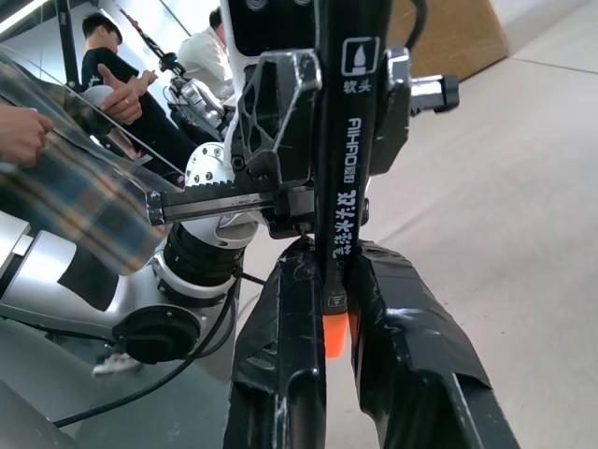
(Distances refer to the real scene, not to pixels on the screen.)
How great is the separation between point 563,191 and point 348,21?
23.8 cm

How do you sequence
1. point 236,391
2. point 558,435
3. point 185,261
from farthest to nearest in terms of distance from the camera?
point 185,261
point 558,435
point 236,391

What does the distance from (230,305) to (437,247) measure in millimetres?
179

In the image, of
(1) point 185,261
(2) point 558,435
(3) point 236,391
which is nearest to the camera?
(3) point 236,391

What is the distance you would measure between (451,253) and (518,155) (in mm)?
102

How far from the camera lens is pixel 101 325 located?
27.4cm

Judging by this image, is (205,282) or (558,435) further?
(205,282)

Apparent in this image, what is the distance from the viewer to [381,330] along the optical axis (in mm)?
62

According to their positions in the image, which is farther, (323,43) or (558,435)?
(558,435)

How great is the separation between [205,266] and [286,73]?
22.2 cm

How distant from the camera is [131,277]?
0.970 ft

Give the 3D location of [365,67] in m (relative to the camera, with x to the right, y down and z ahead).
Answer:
(0.012, -0.026, 0.061)

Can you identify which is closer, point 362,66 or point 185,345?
point 362,66

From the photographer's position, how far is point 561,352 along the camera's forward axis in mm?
169

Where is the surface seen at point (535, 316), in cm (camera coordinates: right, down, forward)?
(12.3, 4.7, 18.8)

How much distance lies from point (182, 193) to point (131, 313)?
0.653ft

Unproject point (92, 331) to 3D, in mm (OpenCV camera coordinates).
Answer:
(-153, 80, 275)

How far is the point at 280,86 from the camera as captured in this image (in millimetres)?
68

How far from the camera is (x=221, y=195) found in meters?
0.12

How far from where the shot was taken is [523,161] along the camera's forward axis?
275 millimetres

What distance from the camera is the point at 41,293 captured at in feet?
0.82

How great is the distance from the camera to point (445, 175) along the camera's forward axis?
1.059 feet

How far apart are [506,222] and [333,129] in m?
0.22
